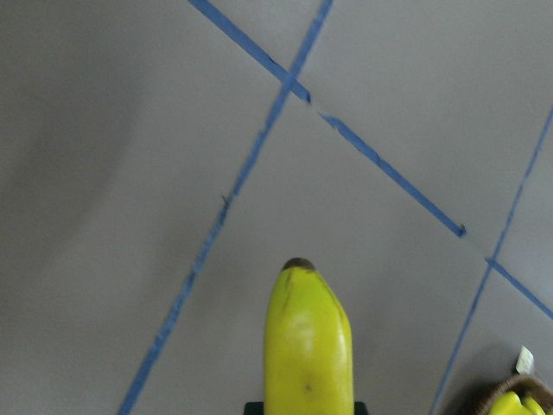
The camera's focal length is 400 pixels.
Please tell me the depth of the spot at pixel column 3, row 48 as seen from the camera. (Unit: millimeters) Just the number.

226

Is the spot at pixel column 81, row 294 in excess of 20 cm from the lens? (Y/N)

Y.

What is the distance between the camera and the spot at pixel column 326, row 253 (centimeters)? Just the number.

38.3

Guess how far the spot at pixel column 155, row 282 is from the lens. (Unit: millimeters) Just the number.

297

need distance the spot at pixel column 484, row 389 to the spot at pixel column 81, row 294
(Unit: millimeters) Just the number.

550

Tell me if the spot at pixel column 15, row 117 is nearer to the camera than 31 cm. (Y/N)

Y.

